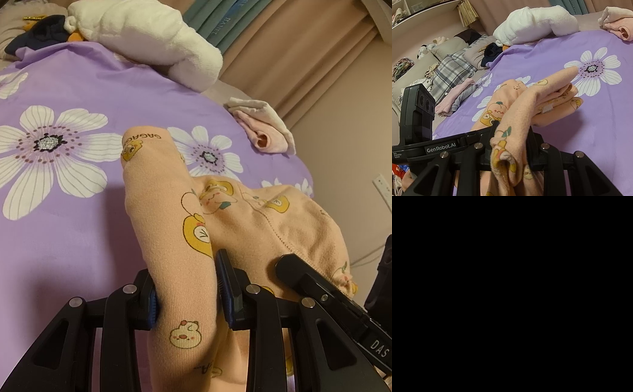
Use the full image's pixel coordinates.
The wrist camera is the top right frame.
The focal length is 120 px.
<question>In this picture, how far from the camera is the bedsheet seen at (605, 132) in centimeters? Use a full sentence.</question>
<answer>By my estimate, the bedsheet seen at (605, 132) is 16.1 centimetres from the camera.</answer>
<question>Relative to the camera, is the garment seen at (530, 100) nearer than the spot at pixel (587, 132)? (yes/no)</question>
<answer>yes</answer>
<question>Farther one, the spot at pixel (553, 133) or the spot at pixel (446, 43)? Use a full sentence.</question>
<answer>Between the spot at pixel (553, 133) and the spot at pixel (446, 43), the more distant from the lens is the spot at pixel (446, 43).</answer>
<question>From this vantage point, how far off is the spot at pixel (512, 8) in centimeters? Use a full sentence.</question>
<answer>The camera sees the spot at pixel (512, 8) at a depth of 111.6 centimetres.</answer>
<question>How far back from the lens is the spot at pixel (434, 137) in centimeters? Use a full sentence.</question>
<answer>The depth of the spot at pixel (434, 137) is 44.9 centimetres.</answer>
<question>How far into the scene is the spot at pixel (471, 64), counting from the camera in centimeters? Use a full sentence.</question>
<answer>In this image, the depth of the spot at pixel (471, 64) is roughly 98.1 centimetres.</answer>
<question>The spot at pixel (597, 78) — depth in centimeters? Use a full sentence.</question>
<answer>The image puts the spot at pixel (597, 78) at a depth of 27.0 centimetres.</answer>
